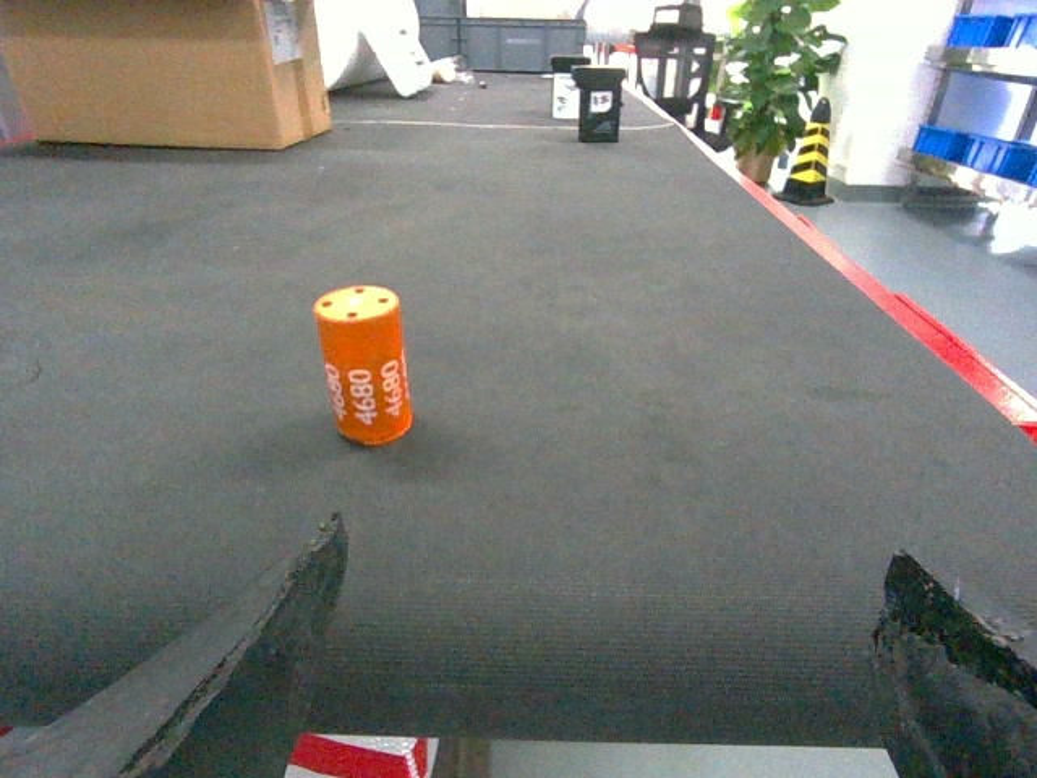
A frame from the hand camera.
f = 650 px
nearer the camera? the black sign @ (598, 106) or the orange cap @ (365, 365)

The orange cap.

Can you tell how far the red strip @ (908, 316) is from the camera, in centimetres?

56.4 cm.

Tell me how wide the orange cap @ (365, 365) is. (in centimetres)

4.3 cm.

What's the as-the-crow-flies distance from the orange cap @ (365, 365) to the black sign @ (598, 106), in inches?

41.5 in.

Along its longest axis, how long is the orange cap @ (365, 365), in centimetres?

9.1 cm.

